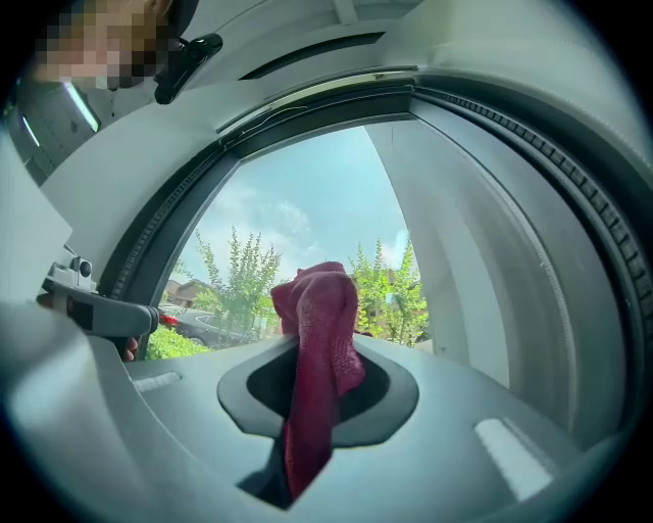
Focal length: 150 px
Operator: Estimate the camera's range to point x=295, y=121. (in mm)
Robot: Maybe 386 mm.
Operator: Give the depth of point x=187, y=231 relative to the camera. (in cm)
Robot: Maybe 33.1 cm.
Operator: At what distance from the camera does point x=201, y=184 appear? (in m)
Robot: Roughly 0.370 m.
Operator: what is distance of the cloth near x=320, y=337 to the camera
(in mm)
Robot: 76 mm.
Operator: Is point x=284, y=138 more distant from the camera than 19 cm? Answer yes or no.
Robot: yes
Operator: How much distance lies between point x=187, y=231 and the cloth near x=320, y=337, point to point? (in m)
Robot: Straight line: 0.467 m.
